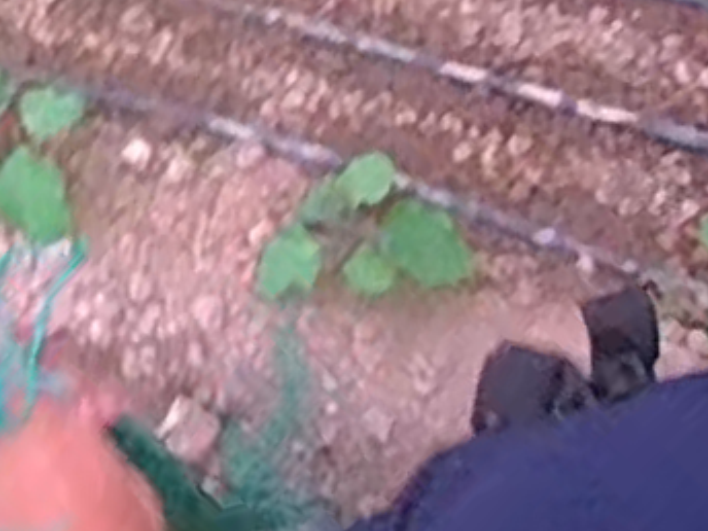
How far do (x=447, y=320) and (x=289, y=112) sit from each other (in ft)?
1.207

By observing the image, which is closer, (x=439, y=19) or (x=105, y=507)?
(x=105, y=507)

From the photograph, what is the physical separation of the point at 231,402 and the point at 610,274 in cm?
51.8

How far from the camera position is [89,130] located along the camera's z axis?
5.705 feet

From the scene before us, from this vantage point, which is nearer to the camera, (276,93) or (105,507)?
(105,507)

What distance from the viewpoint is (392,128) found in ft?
5.828

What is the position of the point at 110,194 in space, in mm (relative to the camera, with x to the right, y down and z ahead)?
(-318, -93, 1701)

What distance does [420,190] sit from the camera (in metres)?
1.672

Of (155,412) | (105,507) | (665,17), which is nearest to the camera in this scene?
(105,507)

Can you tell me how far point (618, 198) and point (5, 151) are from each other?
801 mm

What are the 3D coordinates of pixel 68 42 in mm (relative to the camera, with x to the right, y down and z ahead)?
(-393, -308, 1787)

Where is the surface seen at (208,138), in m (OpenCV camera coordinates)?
(-0.194, -0.169, 1.741)

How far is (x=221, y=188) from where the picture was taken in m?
1.714

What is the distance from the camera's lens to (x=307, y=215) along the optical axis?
1617mm

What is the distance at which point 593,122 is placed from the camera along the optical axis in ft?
5.739

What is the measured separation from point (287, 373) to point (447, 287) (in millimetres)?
228

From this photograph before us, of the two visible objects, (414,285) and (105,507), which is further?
(414,285)

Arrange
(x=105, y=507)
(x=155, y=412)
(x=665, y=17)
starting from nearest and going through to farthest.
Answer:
(x=105, y=507) < (x=155, y=412) < (x=665, y=17)

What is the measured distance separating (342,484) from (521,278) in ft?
1.126

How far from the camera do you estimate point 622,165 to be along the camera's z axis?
174.5cm

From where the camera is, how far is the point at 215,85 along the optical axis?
69.59 inches

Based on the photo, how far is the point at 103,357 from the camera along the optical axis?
1.599 m

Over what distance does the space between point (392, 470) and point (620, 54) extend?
65.1 centimetres
